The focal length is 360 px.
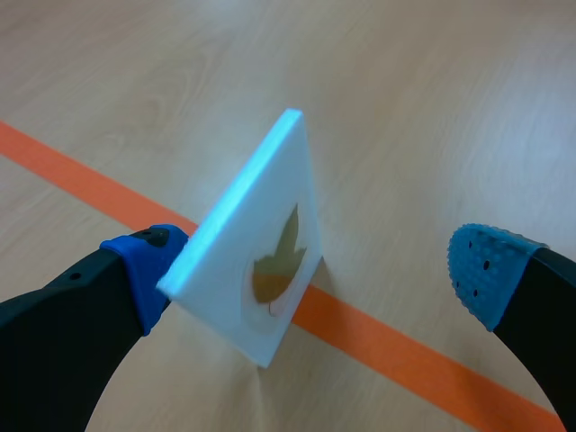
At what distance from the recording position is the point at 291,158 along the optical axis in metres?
0.103

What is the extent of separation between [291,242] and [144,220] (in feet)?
0.351

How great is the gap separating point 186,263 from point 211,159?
144 millimetres

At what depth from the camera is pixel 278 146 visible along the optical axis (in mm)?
95

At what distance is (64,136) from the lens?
0.236m

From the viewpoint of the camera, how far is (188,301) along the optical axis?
3.12 inches

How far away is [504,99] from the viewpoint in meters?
0.213

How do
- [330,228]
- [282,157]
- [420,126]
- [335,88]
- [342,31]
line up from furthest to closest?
[342,31], [335,88], [420,126], [330,228], [282,157]

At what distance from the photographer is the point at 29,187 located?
21.7cm

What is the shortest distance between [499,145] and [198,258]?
0.187 m

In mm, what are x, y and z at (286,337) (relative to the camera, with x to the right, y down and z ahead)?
(-2, 51, 156)

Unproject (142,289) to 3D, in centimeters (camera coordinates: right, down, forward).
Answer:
(-3.9, 1.8, 9.4)

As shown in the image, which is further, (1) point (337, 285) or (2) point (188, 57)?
(2) point (188, 57)

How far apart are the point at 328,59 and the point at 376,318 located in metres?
0.181

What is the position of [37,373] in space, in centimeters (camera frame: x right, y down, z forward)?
(-4.6, 2.7, 6.3)

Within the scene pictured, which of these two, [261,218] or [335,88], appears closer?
[261,218]

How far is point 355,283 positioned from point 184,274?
10.4cm

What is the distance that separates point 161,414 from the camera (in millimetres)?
147

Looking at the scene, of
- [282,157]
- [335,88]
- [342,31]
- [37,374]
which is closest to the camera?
[37,374]

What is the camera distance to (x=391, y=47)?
0.808ft

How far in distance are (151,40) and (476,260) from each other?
0.292 metres

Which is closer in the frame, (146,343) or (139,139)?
(146,343)

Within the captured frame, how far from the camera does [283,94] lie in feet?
0.766
